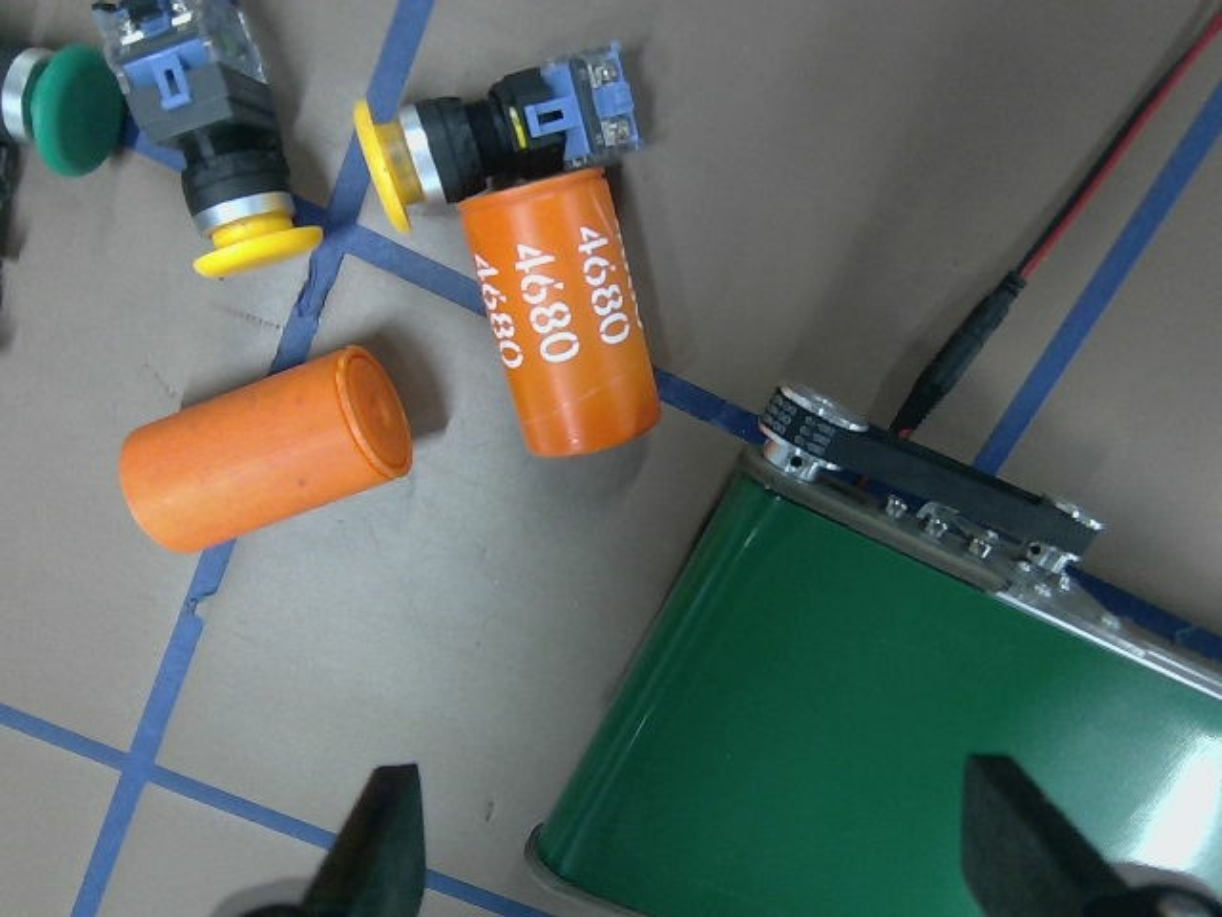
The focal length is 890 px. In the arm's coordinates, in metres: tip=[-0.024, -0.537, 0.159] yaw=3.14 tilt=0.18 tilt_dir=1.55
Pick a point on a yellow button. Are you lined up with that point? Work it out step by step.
Yellow button: pixel (506, 134)
Spot straight below the gripper: (653, 487)
Gap right in the picture ~ -0.041 m
Gap up in the picture ~ 0.119 m
Picture right, in the arm's axes = (cos(yaw), sin(yaw)) = (cos(3.14), sin(3.14)) = (-1.000, 0.002)
Picture up, in the arm's axes = (-sin(yaw), cos(yaw)) = (-0.002, -1.000)
Move = gap right * picture right + gap up * picture up = -0.041 * (-1.000, 0.002) + 0.119 * (-0.002, -1.000) = (0.041, -0.119) m
Target = tip + move = (-0.024, -0.537) + (0.041, -0.119) = (0.017, -0.656) m
Length of the move = sqrt(0.041**2 + (-0.119)**2) = 0.126 m
Lined up (within 0.02 m)? 0.126 >= 0.02, so no
